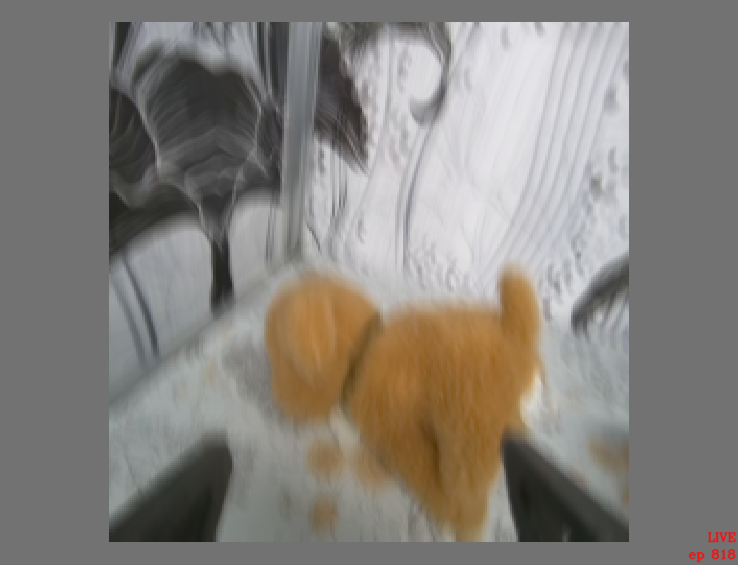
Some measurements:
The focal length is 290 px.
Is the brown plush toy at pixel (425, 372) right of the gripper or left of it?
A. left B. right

B. right

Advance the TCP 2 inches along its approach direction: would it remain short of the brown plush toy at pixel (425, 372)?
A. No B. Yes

B. Yes

